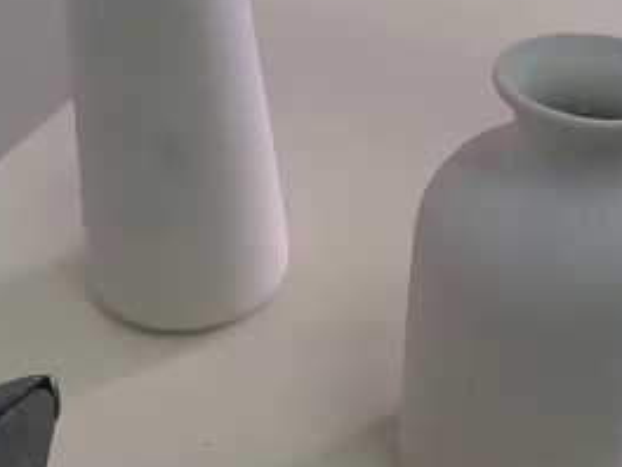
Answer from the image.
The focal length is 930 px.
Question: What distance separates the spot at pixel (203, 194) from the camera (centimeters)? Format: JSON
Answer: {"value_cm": 33.2}

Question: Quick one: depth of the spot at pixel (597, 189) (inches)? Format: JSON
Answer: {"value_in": 8.9}

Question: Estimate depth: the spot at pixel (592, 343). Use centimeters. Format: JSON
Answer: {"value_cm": 23.7}

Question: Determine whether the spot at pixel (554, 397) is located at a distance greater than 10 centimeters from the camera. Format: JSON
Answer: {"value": true}

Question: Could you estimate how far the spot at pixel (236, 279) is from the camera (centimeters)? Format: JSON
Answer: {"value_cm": 35.5}

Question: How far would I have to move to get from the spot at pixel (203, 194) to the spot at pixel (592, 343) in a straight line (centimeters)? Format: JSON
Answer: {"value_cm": 15.1}

